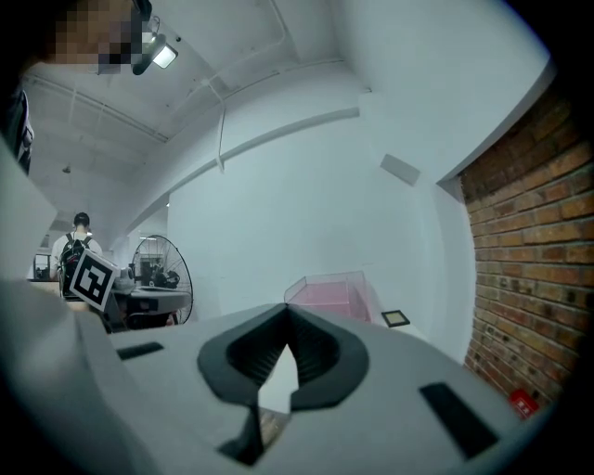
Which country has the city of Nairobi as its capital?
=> Nairobi is the capital of Kenya.
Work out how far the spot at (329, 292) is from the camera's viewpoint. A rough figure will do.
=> 0.71 meters
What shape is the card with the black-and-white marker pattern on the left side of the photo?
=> The card with the marker pattern is square.
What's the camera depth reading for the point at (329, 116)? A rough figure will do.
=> 0.81 meters
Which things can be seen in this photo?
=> Gripper jaws, a marker card, a pinkish clear container, people, a large round fan-like frame, a brick wall, a ceiling light
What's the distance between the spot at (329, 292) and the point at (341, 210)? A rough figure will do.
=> 0.47 meters
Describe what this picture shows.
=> A wide-angle view from a gripper shows its black jaws in front of a white-walled room with a brick wall on the right, a clear pinkish container, and people on the left.
